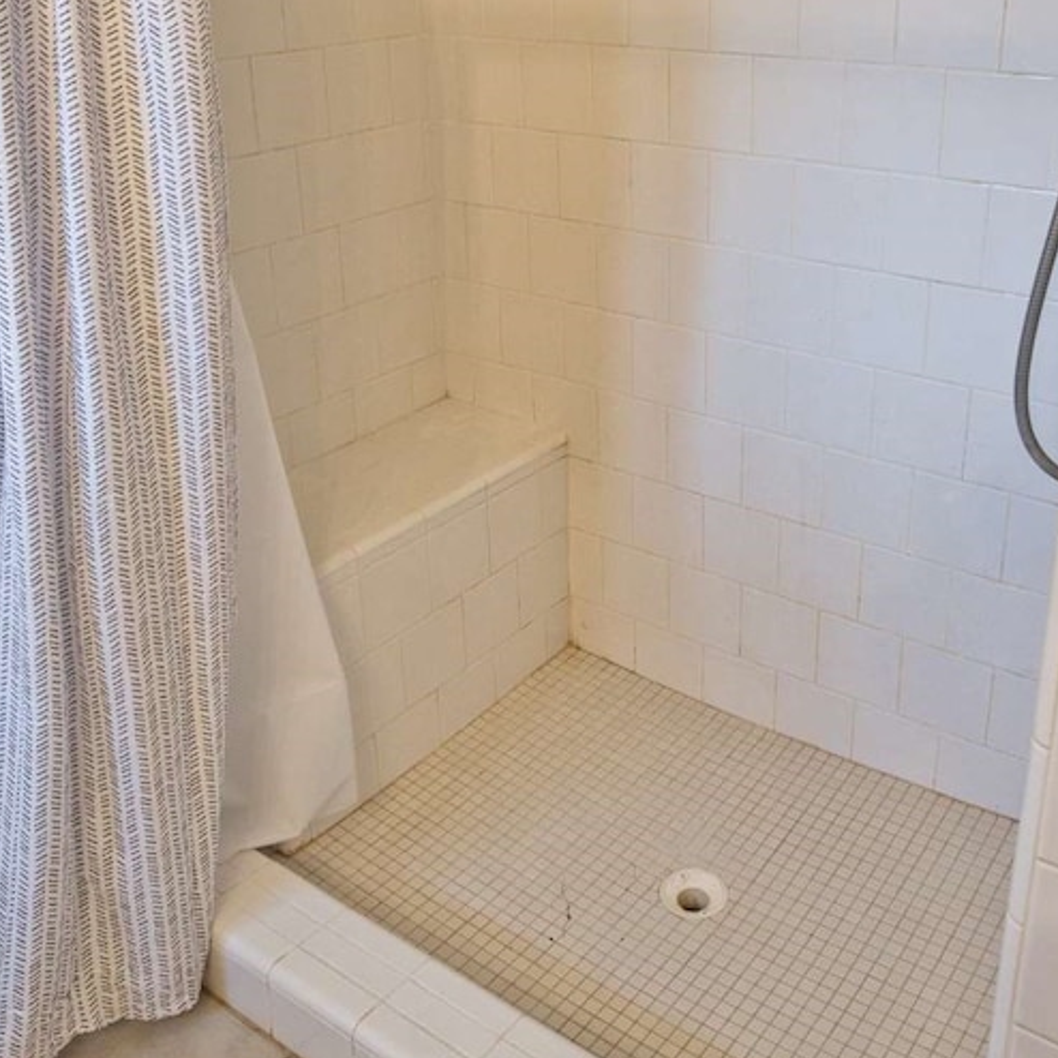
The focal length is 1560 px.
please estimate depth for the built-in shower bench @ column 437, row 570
Close to 2.254 m.
